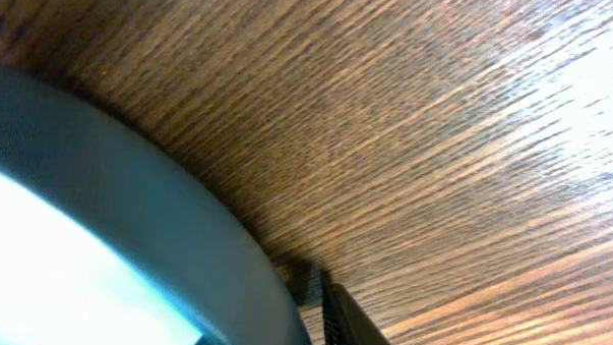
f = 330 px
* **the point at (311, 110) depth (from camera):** 0.075 m.
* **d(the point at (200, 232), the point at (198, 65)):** 0.037 m.
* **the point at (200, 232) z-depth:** 0.061 m.
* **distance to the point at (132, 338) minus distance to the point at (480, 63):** 0.045 m.
